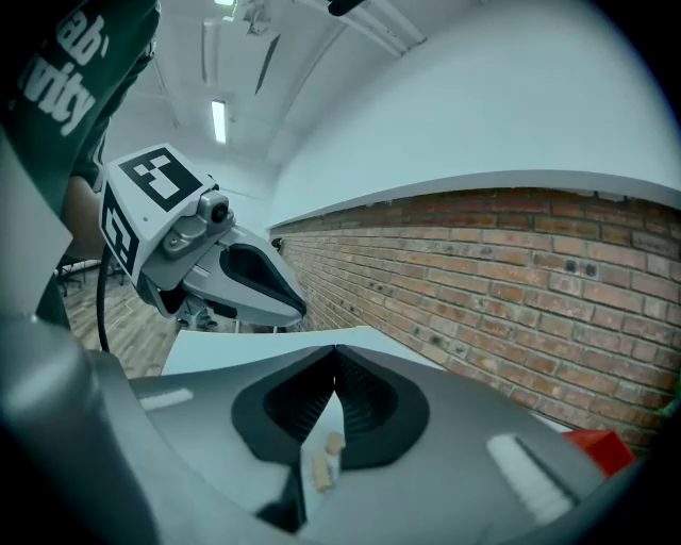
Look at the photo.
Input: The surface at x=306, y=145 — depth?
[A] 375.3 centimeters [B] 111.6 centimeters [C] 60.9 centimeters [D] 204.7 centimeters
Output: [D] 204.7 centimeters
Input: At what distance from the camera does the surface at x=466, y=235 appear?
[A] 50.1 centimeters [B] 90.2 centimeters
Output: [A] 50.1 centimeters
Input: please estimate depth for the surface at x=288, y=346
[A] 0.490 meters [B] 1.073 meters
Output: [A] 0.490 meters
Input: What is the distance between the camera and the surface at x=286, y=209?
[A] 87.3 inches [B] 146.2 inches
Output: [A] 87.3 inches
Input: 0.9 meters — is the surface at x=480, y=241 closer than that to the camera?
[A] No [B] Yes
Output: [B] Yes
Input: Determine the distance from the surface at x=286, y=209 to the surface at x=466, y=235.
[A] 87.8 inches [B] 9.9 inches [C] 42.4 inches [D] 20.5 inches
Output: [A] 87.8 inches
